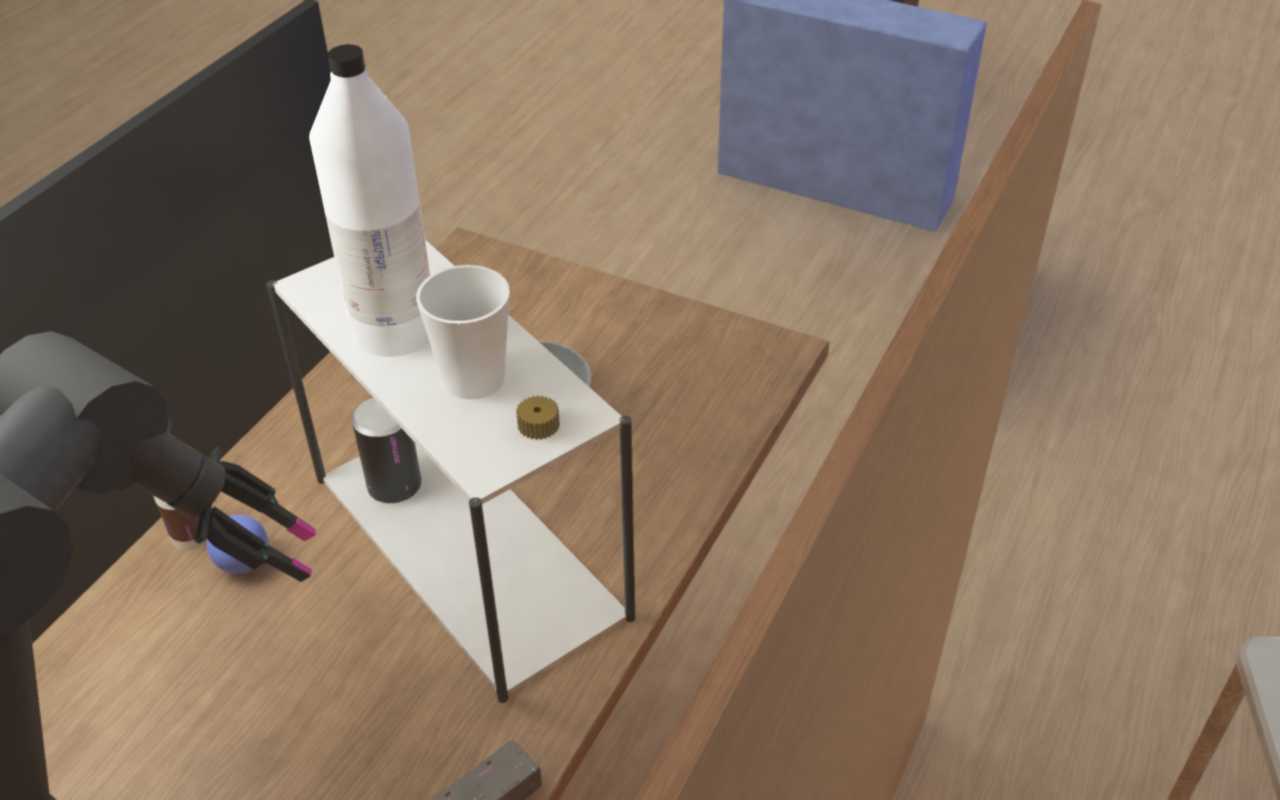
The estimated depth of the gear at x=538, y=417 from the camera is 4.0 feet.
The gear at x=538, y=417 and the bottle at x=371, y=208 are 0.8 feet apart.
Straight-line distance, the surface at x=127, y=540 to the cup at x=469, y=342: 2.9 feet.
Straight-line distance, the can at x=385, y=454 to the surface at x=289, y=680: 0.9 feet.
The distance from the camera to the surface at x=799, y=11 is 10.0 feet.
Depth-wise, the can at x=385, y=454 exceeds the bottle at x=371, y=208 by 1.0 feet.
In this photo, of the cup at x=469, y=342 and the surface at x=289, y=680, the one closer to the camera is the cup at x=469, y=342.
